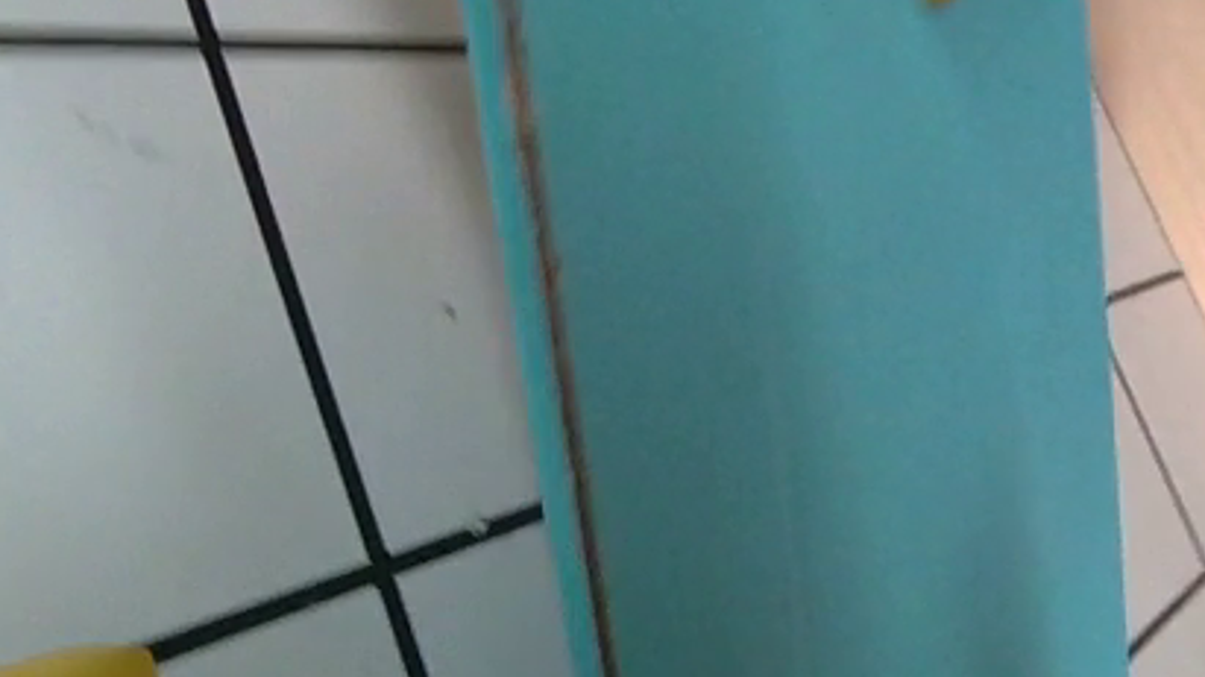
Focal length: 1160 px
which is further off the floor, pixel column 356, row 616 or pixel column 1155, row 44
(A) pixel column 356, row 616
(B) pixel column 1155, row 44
(B) pixel column 1155, row 44
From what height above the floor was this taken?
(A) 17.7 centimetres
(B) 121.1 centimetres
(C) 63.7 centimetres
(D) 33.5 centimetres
(A) 17.7 centimetres
